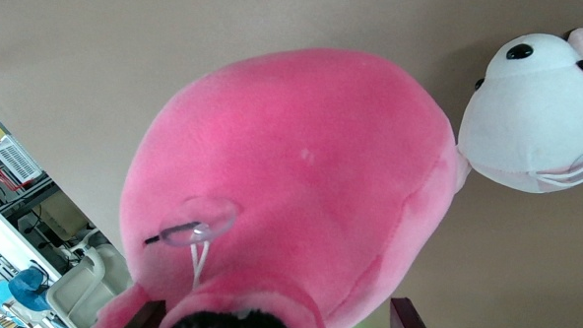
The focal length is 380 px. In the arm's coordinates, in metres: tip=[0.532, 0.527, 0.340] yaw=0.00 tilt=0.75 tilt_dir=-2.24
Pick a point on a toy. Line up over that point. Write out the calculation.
Toy: at (539, 130)
Going straight down, the gripper lands at: (451, 45)
Offset right in the image ≈ 0.086 m
Offset up in the image ≈ 0.015 m (as if seen from straight overhead; perspective puts the point's pixel below the landing spot)
Image right, in the arm's axes = (cos(yaw), sin(yaw)) = (cos(0.00), sin(0.00)) = (1.000, 0.000)
Image up, in the arm's axes = (-sin(yaw), cos(yaw)) = (0.000, 1.000)
Move = offset right × image right + offset up × image up = 0.086 × (1.000, 0.000) + 0.015 × (0.000, 1.000) = (0.086, 0.015) m
Target = tip + move = (0.532, 0.527) + (0.086, 0.015) = (0.618, 0.542) m
Length of the move = √(0.086² + 0.015²) = 0.087 m
Lined up before the move (within 0.02 m)? 0.087 ≥ 0.02, so no
